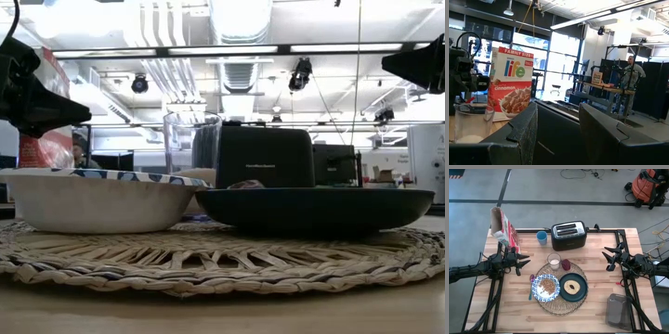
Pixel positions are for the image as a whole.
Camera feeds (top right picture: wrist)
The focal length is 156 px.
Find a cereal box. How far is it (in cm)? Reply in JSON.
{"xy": [511, 81], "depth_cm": 69.9}
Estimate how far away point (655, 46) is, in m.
5.55
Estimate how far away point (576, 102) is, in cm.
401.1
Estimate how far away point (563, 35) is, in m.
5.68
